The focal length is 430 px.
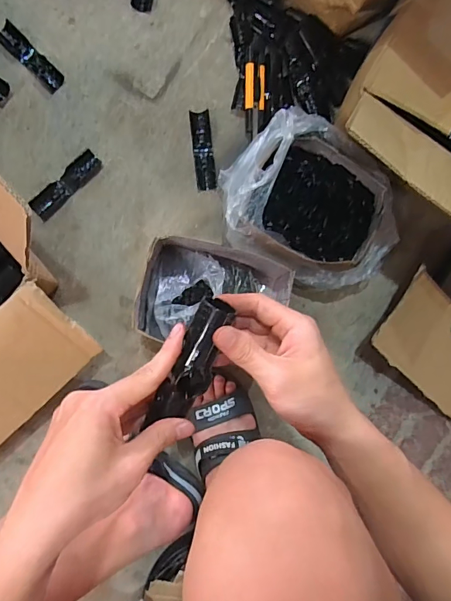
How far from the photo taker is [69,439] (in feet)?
0.970

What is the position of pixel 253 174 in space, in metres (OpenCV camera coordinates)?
(0.039, -0.173, 0.588)

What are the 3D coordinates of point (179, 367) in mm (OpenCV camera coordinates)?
(-37, 54, 346)

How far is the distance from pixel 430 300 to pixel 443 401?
0.171 m

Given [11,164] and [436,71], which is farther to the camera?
[11,164]

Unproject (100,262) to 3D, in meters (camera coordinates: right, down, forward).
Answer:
(-0.198, -0.061, 0.675)

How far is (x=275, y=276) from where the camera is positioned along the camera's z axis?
67.8cm

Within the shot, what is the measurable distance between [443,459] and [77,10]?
0.947 meters

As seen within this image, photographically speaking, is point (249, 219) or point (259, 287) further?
point (259, 287)

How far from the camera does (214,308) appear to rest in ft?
1.093

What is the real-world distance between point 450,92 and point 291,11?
0.295m

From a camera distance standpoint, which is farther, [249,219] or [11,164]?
[11,164]

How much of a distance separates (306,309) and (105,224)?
350 mm

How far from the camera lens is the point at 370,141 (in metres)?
0.496

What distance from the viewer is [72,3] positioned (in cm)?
69.6

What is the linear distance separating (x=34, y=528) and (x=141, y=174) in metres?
0.549

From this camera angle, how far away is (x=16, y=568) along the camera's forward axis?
10.14 inches

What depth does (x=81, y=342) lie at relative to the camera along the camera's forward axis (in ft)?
1.932

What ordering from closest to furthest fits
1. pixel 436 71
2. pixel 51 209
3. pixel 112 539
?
pixel 112 539 < pixel 436 71 < pixel 51 209

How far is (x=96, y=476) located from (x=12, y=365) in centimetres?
34.3

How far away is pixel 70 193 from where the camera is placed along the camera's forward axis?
0.674 m

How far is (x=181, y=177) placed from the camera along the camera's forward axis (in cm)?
69.0

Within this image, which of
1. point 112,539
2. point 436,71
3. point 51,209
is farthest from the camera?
point 51,209
